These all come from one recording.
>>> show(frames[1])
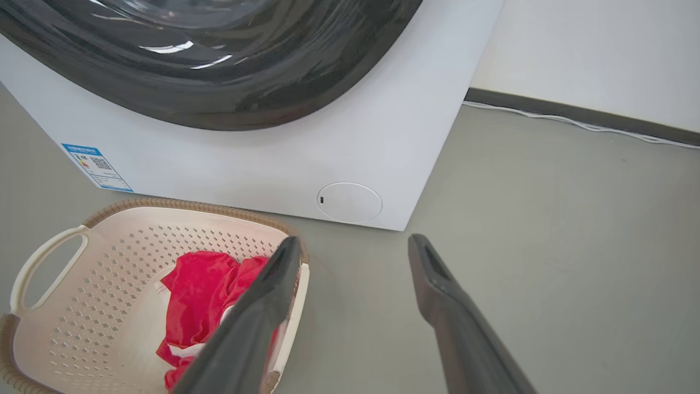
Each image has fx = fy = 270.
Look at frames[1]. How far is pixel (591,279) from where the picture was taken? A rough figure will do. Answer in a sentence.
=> Pixel (591,279) has a depth from the camera of 21 inches.
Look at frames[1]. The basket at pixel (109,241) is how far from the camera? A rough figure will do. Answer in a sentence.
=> The range from the camera to the basket at pixel (109,241) is 15 inches.
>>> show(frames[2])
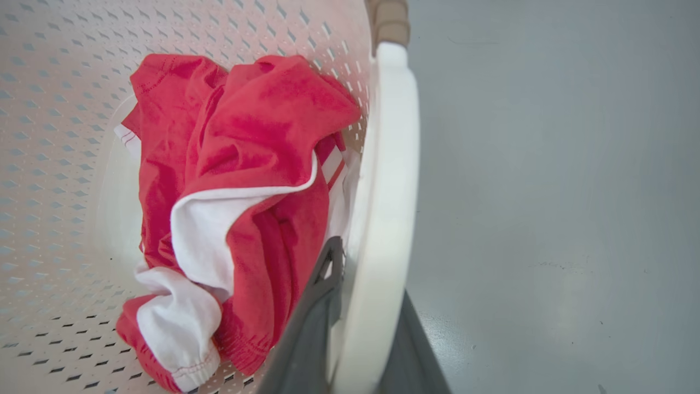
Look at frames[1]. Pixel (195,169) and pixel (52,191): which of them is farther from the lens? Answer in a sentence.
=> Checking pixel (195,169) against pixel (52,191), the farther from the camera turns out to be pixel (52,191).
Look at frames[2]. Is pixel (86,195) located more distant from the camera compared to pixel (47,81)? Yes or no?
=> Yes.
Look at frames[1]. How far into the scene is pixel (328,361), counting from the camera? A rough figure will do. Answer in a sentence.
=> Pixel (328,361) appears at a camera distance of 16 inches.
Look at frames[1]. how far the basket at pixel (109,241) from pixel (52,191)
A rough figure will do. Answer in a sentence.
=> A straight line from the basket at pixel (109,241) to pixel (52,191) would be 15 inches long.
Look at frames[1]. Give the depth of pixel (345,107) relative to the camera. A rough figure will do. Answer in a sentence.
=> The distance between the lens and pixel (345,107) is 14 inches.
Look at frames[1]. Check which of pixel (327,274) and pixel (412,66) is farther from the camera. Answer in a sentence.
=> Depth comparison of pixel (327,274) and pixel (412,66): the farther is pixel (327,274).
